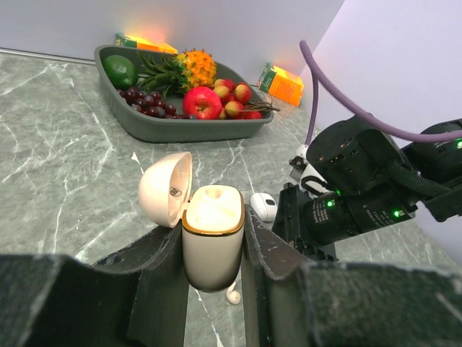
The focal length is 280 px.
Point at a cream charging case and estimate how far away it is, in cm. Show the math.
Position in the image: (211, 215)
Edge pixels: (163, 158), (237, 272)
Apparent span = √((237 − 163)² + (272 − 158)²) = 136 px
Actual span ≈ 5.1 cm
Distance = focal length × actual span ÷ apparent span = 280 × 5.1 ÷ 136 = 10.5 cm
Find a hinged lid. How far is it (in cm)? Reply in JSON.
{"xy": [164, 189], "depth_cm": 9.3}
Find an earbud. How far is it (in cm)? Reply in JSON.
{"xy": [233, 296], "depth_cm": 34.7}
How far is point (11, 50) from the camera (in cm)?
52.9
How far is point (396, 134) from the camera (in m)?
0.246
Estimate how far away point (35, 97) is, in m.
0.464
